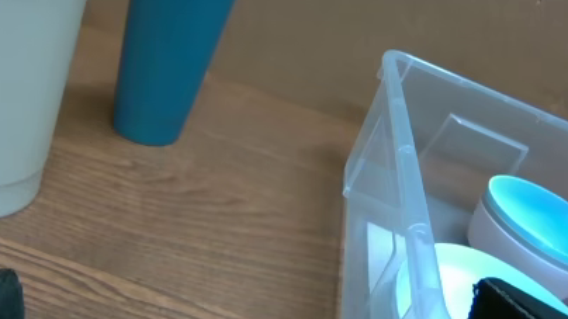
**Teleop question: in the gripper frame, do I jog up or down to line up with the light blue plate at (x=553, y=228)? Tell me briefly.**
It's down in the gripper's frame.

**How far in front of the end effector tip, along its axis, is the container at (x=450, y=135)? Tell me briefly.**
Approximately 0.368 m.

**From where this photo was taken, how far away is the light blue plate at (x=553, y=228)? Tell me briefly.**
I'd say 0.404 m.

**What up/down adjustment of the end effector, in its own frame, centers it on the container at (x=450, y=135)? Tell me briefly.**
It's 0.147 m down in the gripper's frame.

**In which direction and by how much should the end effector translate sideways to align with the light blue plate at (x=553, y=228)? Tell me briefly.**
0.270 m to the right, approximately.

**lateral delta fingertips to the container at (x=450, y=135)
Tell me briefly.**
About 0.214 m to the right.

